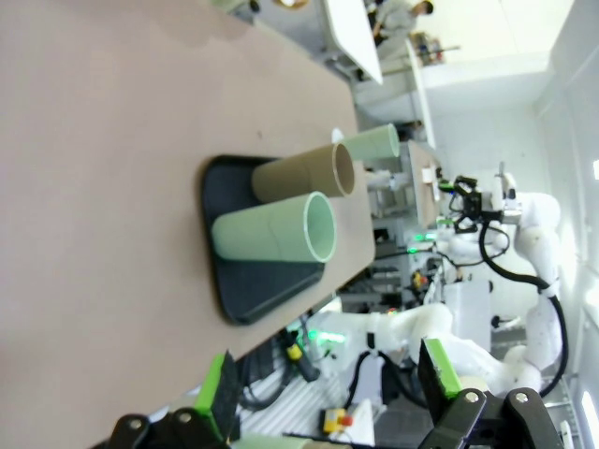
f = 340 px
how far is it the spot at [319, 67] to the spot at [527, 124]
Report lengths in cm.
Approximately 421.7 cm
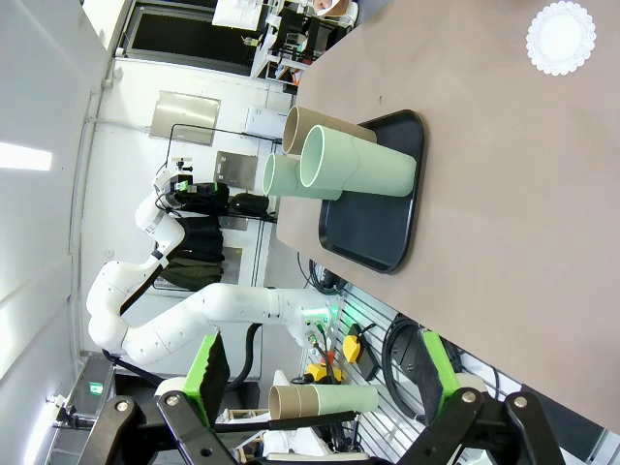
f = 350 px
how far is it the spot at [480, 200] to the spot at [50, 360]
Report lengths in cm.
Approximately 423.6 cm
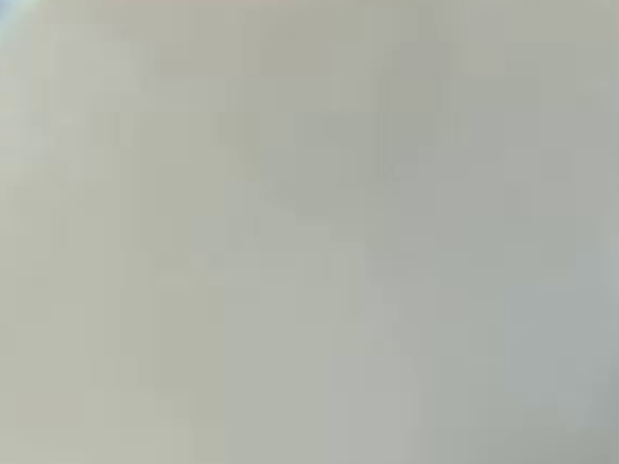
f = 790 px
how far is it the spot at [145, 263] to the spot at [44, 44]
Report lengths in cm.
Approximately 12.1 cm
